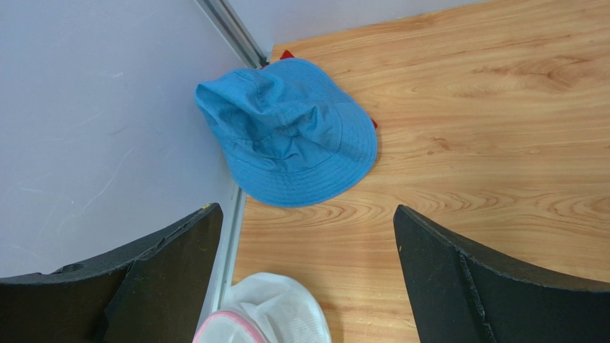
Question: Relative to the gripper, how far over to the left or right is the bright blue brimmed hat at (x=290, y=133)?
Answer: left: 2.7 cm

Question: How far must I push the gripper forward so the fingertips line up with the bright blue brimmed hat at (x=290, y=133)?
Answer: about 23.0 cm

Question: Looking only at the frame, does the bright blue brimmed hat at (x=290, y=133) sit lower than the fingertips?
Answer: no

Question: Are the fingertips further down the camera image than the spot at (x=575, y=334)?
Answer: no

